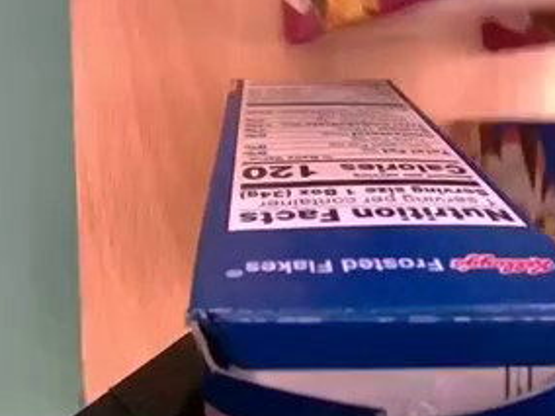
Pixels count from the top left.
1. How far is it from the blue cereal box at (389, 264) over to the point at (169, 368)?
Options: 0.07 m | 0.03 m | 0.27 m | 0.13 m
0.03 m
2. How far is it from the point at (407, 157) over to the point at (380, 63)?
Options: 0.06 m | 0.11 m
0.11 m
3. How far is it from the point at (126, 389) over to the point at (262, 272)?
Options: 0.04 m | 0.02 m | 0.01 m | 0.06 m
0.02 m
